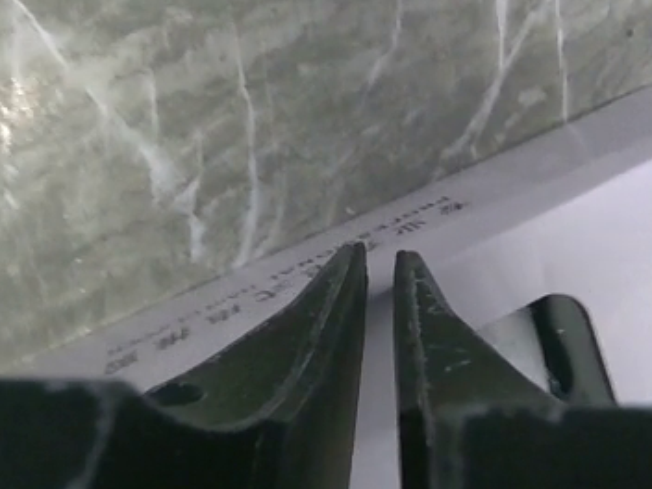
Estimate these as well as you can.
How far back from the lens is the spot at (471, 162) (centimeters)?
roughly 21.5 centimeters
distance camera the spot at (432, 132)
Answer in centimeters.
roughly 21.0 centimeters
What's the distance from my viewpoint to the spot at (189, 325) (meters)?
roughly 0.182 meters
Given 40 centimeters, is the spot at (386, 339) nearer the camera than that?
yep
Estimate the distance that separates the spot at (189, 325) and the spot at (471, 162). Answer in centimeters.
roughly 9.4 centimeters
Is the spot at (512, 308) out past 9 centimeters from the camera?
yep
